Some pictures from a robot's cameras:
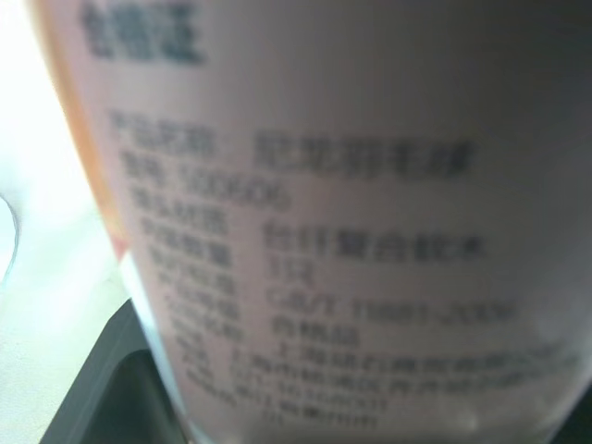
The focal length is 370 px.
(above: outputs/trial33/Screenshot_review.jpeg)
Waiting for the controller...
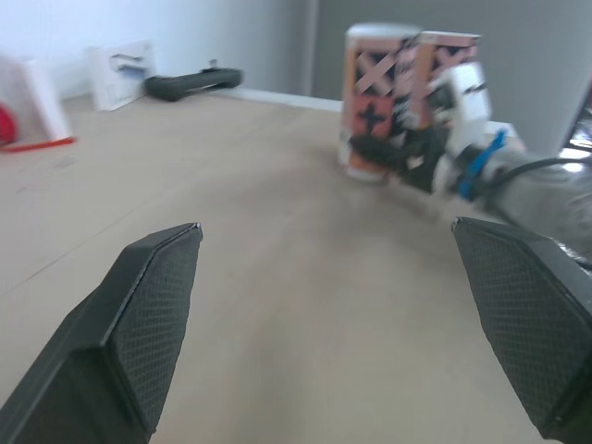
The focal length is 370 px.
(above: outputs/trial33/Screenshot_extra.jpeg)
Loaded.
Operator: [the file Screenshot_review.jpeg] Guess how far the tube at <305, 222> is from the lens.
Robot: 0.045 metres
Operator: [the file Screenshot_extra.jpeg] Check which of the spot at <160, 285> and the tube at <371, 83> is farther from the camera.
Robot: The tube at <371, 83>
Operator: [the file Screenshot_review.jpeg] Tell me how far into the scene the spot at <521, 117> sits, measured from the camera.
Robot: 0.038 metres
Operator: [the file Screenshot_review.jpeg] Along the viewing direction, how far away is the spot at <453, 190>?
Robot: 0.042 metres
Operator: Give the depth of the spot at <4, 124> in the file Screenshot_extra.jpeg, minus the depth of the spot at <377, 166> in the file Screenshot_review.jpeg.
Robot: 0.400 metres
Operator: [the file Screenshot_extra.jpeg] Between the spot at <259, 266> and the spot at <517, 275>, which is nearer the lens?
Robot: The spot at <517, 275>
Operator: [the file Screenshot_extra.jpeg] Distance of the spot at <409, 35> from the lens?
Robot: 0.333 metres
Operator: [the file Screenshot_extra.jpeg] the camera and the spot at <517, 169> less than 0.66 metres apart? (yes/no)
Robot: Yes
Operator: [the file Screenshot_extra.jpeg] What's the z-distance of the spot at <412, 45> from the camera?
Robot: 0.339 metres
